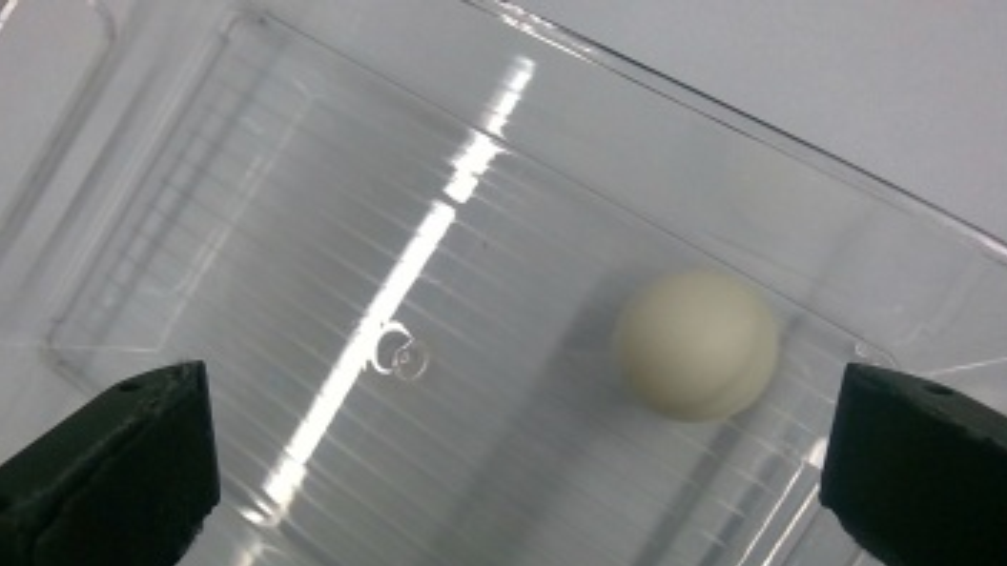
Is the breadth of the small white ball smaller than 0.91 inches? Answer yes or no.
no
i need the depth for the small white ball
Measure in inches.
7
